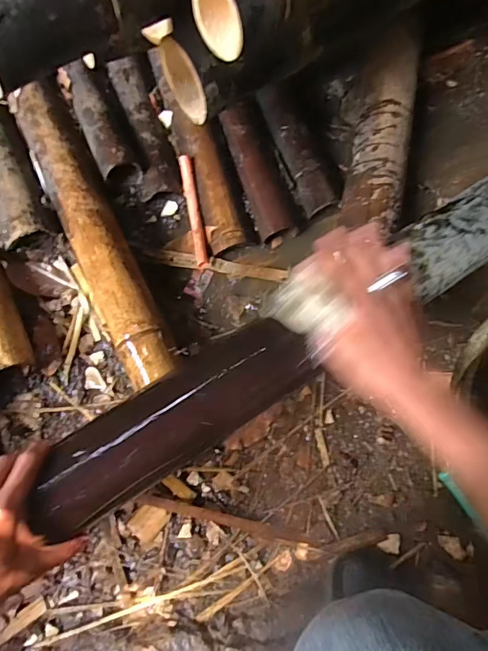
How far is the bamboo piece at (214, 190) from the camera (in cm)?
72.8
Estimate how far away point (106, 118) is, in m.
0.698
